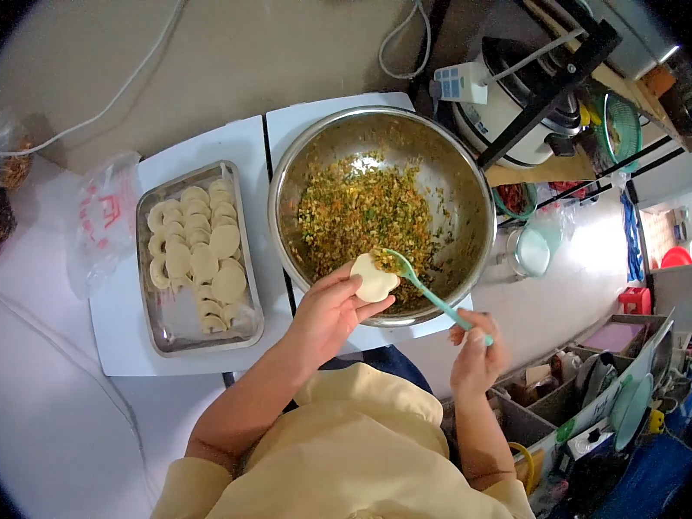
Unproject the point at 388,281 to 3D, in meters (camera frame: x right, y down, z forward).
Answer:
(0.053, 0.027, 0.323)

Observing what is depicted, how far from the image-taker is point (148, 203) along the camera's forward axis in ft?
1.464

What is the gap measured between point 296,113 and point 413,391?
59.6 centimetres

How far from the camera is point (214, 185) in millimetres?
467

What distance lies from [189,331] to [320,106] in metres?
0.560

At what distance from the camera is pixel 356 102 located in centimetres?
53.8

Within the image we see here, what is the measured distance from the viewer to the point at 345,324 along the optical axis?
0.305m

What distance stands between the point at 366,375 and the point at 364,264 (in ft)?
0.590

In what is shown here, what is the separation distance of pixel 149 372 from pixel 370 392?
498mm

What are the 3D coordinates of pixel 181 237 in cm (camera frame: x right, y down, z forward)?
(-32.5, -4.7, 45.5)

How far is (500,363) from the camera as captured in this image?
3.794 ft

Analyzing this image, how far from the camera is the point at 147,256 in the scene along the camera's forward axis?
0.436m

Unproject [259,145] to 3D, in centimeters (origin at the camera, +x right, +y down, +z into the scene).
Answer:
(-18.1, -24.0, 50.2)

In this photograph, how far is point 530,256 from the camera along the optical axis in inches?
46.74

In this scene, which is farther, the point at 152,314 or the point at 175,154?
the point at 175,154

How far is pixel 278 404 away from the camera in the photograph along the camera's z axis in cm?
27.9

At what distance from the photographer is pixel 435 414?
0.371m

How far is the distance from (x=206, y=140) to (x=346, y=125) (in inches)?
13.00

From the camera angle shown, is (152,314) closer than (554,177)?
Yes

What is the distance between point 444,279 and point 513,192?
0.710 metres
